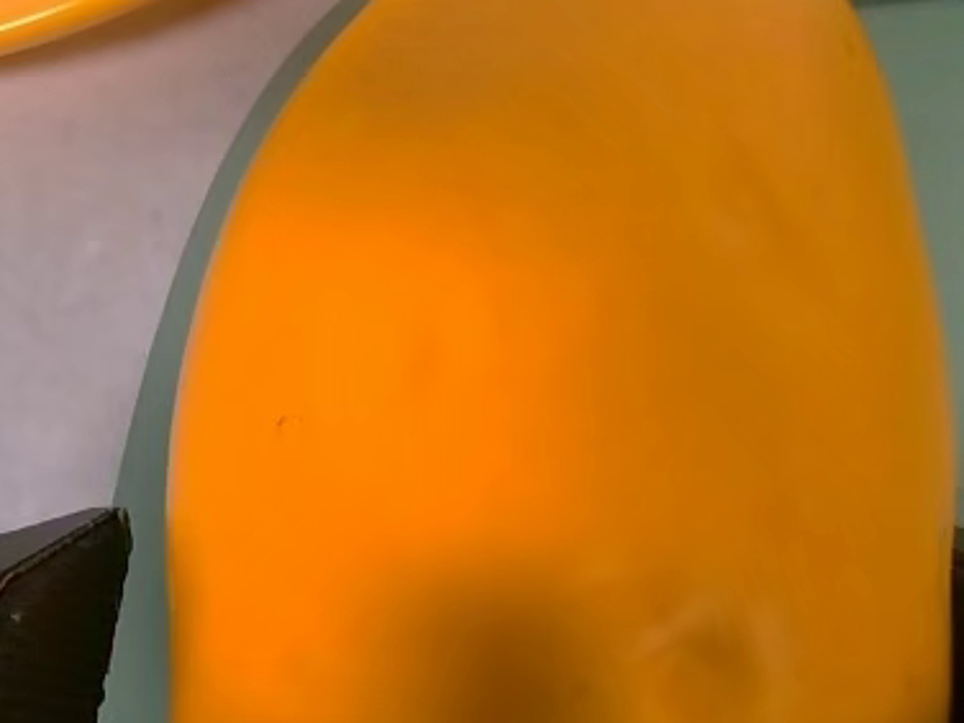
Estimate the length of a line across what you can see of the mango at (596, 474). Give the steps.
Physical span ~ 6.1 cm
Edge pixels: (170, 474), (952, 474)
Apparent span = 952 - 170 = 782 px
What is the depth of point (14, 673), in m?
0.07
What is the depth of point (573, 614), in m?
0.07
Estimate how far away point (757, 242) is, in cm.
7.2
